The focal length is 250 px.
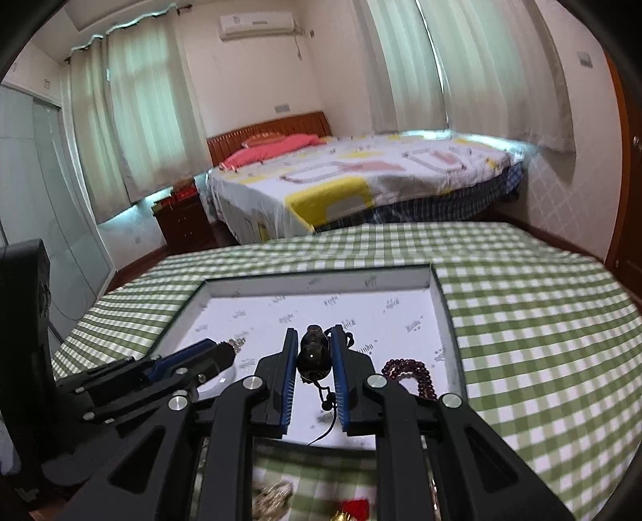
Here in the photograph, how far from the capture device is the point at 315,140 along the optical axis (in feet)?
6.66

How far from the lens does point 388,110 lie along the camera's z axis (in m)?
1.60

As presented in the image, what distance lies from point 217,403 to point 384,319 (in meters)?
0.22

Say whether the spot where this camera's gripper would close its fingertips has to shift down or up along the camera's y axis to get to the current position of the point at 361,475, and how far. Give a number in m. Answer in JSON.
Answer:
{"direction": "down", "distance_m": 0.109}

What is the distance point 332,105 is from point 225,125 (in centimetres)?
118.5

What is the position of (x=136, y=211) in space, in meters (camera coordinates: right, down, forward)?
(-1.769, -0.643, 1.943)

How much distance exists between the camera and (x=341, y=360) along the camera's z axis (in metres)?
0.09

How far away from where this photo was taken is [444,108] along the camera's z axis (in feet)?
4.00

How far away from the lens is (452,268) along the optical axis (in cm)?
29.7

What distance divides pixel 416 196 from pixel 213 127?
2.30 metres

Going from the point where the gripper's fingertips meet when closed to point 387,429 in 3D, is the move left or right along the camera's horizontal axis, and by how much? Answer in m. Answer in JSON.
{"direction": "right", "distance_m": 0.020}

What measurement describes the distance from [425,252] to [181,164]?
2.38m

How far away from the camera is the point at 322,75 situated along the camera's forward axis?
2089mm

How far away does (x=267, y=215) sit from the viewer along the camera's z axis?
635 millimetres

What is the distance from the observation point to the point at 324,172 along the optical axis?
70.0 centimetres

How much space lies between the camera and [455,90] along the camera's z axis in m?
1.02

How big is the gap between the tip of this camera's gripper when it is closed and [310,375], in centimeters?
2.2

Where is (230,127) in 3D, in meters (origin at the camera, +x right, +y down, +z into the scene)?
(-0.858, -1.538, 2.110)

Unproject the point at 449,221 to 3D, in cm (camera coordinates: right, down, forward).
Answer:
(50.7, -20.2, 79.8)

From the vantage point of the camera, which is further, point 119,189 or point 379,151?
point 119,189

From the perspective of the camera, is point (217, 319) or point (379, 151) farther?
point (379, 151)

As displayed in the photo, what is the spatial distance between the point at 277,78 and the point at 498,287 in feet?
9.62

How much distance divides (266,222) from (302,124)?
2304 millimetres

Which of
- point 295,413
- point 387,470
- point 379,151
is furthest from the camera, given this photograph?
point 379,151

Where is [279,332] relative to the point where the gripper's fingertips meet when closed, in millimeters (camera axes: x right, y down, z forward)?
(-40, 30, 151)

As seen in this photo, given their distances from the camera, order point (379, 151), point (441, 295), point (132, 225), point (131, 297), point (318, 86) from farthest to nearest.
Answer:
point (318, 86) → point (132, 225) → point (379, 151) → point (131, 297) → point (441, 295)

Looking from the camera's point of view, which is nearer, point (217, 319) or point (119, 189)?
point (217, 319)
